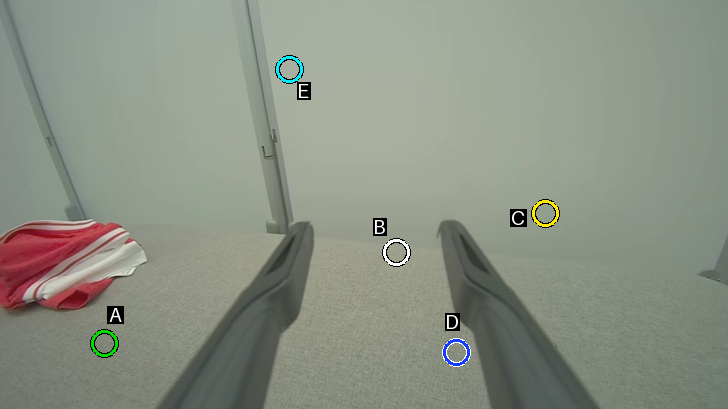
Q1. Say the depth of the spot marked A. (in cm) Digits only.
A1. 31.3

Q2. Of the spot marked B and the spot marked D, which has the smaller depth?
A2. spot marked D

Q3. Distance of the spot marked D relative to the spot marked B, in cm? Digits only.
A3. 19.2

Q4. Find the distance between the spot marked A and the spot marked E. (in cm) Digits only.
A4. 58.9

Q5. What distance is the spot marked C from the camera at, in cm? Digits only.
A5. 61.5

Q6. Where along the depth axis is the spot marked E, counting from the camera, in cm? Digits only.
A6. 70.5

